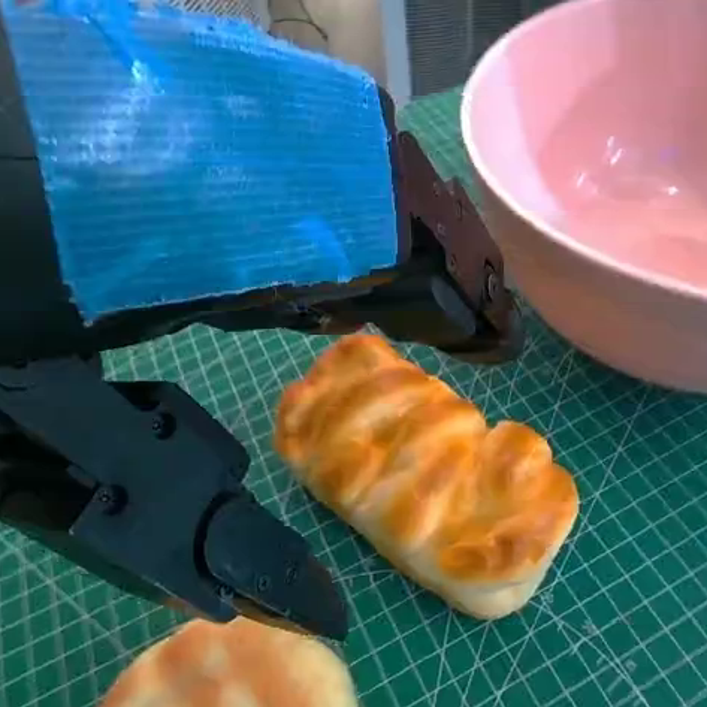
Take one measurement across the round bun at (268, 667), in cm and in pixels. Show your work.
Actual span ≈ 6.0 cm
Opposite edges: (126, 667), (347, 667)
Span in the image = 347 − 126 = 221 px
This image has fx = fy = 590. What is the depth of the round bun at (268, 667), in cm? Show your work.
Depth = focal length × actual span ÷ span in the image = 590 × 6.0 ÷ 221 = 16.0 cm
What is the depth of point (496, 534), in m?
0.174
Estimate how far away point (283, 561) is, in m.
0.097
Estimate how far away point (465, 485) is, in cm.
18.4
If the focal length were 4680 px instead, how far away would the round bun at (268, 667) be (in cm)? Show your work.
Depth = focal length × actual span ÷ span in the image = 4680 × 6.0 ÷ 221 = 127.1 cm
